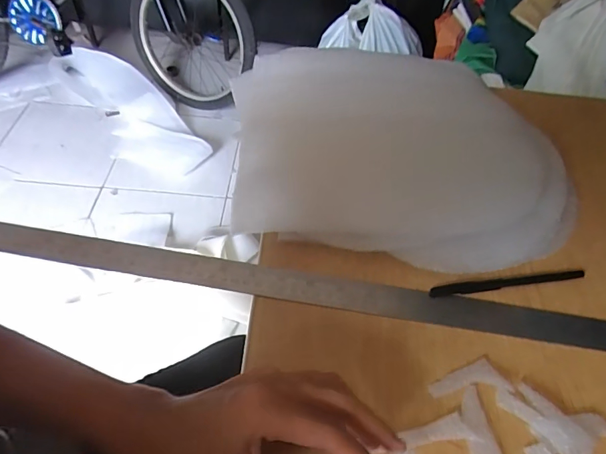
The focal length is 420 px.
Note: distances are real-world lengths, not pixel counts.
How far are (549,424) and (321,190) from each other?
249 millimetres

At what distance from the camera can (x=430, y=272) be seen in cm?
37.1

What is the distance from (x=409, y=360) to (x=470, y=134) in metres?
0.242

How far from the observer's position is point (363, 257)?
1.222 feet

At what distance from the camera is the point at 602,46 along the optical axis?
0.967 metres

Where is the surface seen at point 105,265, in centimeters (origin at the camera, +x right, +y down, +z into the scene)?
(-16.5, 3.2, 35.7)

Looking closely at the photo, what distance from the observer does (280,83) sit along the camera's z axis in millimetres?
479

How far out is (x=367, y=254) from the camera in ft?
1.223

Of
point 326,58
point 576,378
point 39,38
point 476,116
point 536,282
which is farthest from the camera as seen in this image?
point 39,38

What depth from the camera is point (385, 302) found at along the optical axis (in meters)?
0.355

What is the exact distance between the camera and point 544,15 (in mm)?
1050

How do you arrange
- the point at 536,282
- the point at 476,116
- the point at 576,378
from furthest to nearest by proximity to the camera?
the point at 476,116 → the point at 536,282 → the point at 576,378

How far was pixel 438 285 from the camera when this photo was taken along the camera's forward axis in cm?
36.8

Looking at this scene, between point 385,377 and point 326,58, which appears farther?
point 326,58

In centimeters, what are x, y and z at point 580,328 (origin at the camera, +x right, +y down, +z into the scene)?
(23.4, 8.6, 35.6)

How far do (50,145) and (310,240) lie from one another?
1430 millimetres

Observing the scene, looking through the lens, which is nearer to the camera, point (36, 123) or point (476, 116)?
point (476, 116)

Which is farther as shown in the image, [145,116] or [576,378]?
[145,116]

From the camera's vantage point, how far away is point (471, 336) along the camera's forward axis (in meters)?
0.343

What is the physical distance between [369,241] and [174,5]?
148.7 centimetres

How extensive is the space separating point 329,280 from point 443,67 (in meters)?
0.322

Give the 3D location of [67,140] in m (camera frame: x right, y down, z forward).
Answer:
(-0.823, -0.302, 1.488)

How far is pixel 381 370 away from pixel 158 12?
151.2 cm
